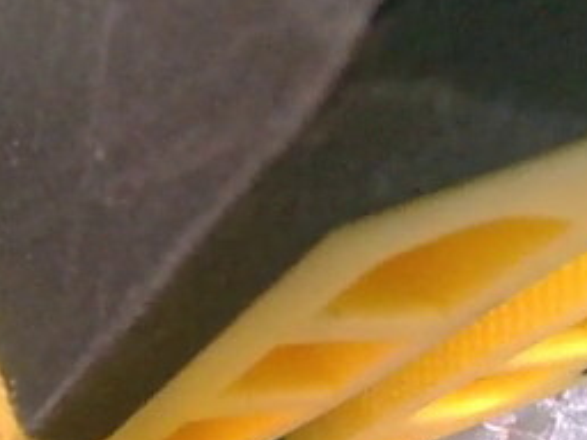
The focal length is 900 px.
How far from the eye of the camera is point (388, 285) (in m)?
0.05

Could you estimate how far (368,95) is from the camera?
0.03m

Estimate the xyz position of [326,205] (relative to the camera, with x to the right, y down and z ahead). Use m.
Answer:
(0.001, 0.000, 0.034)

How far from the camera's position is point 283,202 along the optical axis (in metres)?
0.03

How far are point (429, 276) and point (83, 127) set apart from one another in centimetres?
1.9

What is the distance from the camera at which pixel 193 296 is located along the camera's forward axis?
1.49 inches

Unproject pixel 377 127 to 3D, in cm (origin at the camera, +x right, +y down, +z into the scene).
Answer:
(0.3, -0.3, 3.1)

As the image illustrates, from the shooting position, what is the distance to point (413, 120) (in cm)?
3.1

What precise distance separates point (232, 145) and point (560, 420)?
123 mm

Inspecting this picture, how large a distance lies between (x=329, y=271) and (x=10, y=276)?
2.0 cm

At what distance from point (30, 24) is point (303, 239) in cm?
1.9

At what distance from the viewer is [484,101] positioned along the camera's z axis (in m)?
0.03

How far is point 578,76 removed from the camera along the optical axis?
0.107 ft

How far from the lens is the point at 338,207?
0.03m

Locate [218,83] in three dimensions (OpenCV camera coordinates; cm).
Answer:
(-0.3, -0.5, 3.3)

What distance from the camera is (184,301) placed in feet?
0.12
